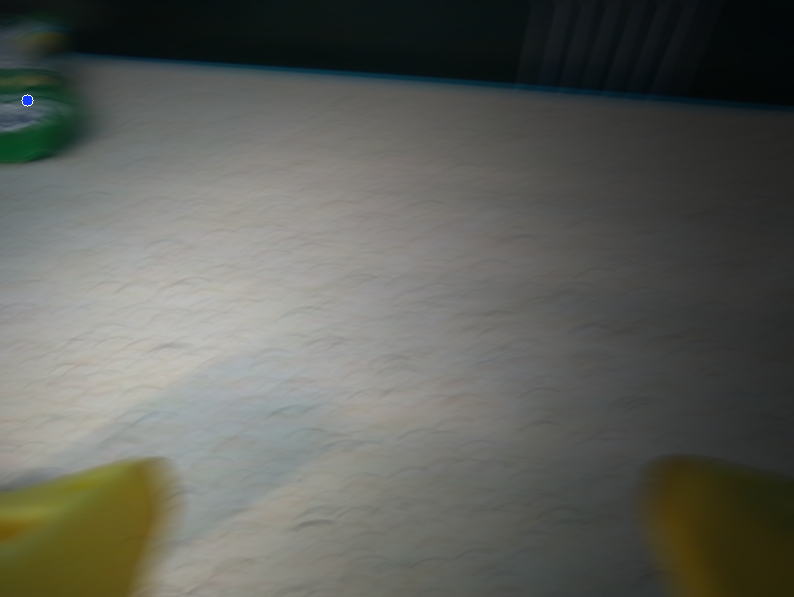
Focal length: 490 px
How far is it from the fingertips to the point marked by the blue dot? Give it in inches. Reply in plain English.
Distance from the fingertips to the point marked by the blue dot: 14.2 in.
